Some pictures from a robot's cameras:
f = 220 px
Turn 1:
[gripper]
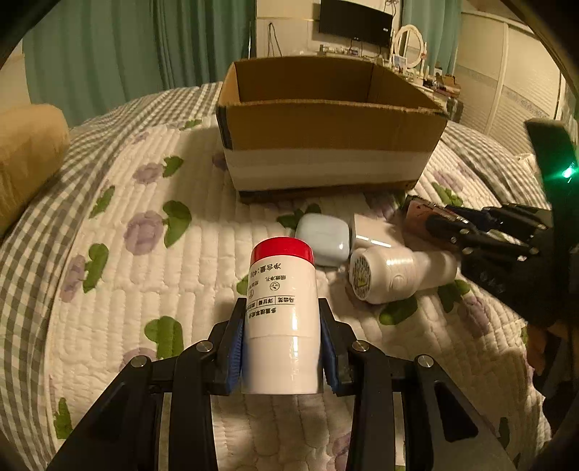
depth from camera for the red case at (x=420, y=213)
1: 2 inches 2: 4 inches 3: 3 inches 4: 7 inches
4
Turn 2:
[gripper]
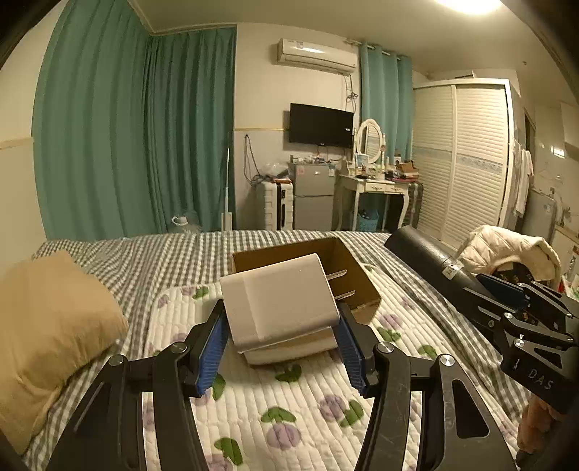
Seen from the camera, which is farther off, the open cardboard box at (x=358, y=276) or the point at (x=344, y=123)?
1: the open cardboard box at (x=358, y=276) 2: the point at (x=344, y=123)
2
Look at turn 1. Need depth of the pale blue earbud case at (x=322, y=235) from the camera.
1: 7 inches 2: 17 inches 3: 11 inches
1
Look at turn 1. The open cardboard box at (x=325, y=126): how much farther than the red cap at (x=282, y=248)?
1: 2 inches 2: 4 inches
1
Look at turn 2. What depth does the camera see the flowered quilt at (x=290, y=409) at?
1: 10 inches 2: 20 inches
1
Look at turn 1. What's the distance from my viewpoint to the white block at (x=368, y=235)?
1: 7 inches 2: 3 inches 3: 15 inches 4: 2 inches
1
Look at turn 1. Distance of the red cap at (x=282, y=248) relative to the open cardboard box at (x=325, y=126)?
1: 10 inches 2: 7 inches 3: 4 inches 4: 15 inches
3
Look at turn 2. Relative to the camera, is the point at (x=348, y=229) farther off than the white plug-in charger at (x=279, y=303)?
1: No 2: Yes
2
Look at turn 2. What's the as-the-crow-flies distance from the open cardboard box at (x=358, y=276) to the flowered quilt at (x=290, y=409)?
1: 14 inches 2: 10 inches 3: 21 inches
2
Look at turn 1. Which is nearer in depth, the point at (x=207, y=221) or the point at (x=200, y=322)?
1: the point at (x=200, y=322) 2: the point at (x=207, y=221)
1
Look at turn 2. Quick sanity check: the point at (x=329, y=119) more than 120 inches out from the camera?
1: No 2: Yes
1
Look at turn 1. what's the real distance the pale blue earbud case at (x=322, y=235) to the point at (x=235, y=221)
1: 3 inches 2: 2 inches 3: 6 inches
1
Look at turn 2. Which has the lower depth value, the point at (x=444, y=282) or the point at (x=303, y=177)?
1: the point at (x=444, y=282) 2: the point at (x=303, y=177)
1
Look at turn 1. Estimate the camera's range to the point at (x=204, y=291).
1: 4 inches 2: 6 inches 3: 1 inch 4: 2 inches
2
